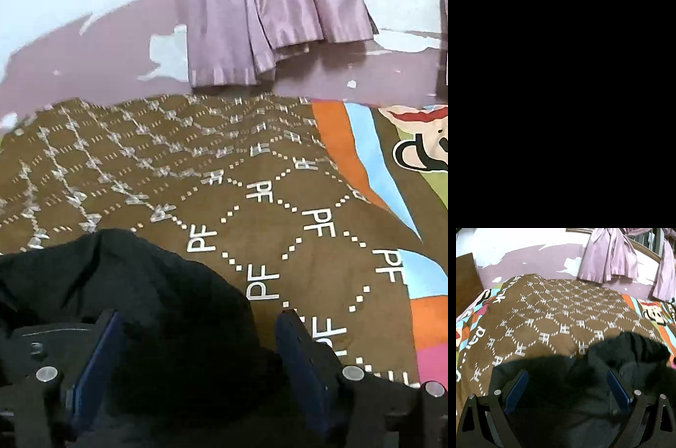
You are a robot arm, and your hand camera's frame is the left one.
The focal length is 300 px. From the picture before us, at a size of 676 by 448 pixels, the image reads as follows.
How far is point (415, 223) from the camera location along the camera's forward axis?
353mm

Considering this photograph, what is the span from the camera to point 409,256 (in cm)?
21.4

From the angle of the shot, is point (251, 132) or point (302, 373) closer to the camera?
point (302, 373)

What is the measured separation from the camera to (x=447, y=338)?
162 mm

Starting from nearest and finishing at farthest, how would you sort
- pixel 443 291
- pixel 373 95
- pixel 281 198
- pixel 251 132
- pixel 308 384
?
pixel 308 384 < pixel 443 291 < pixel 281 198 < pixel 251 132 < pixel 373 95

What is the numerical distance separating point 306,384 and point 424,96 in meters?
0.96

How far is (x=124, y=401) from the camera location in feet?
0.43

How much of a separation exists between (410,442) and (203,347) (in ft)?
0.34

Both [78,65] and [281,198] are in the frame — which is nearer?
[281,198]

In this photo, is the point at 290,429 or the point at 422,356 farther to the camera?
the point at 422,356

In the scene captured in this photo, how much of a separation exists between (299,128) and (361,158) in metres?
0.12

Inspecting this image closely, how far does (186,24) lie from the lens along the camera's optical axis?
65.2 centimetres

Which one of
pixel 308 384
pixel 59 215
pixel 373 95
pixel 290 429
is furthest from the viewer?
pixel 373 95

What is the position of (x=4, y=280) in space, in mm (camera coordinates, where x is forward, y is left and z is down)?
(171, 159, 40)

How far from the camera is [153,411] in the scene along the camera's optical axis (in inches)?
5.17

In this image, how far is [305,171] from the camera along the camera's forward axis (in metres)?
0.30

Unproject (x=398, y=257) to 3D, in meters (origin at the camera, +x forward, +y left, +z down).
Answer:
(0.211, -0.143, 0.025)

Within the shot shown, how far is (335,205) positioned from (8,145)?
2.369 feet

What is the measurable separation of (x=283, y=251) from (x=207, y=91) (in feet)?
2.20

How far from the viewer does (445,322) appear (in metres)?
0.17

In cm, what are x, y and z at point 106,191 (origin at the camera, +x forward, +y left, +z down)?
(41.7, 17.3, -4.9)

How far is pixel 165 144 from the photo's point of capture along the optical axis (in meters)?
0.56

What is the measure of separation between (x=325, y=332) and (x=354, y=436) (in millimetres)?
152
